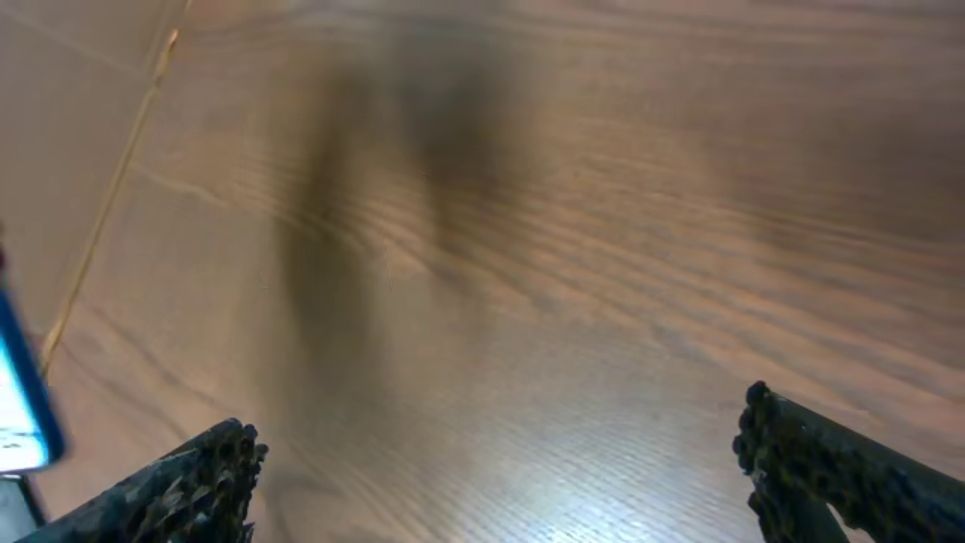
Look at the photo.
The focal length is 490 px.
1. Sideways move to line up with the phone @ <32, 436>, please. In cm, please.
Left 14.5 cm.
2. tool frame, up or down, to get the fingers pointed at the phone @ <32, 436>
Down.
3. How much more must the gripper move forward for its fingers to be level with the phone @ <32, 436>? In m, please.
0.048 m.
